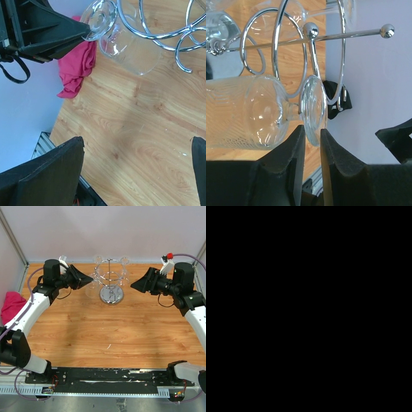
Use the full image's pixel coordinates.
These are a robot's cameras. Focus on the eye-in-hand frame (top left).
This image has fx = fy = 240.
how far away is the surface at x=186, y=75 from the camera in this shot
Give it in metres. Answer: Roughly 0.487 metres.
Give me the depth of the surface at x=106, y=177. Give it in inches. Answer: Its depth is about 24.0 inches.
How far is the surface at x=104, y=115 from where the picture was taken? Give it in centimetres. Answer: Estimated at 67.1 centimetres.
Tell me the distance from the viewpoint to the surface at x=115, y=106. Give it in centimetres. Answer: It's about 64.6 centimetres away.
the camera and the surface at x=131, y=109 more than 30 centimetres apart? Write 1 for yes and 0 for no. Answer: 1
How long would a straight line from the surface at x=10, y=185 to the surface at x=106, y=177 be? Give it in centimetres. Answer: Just about 55.6 centimetres.
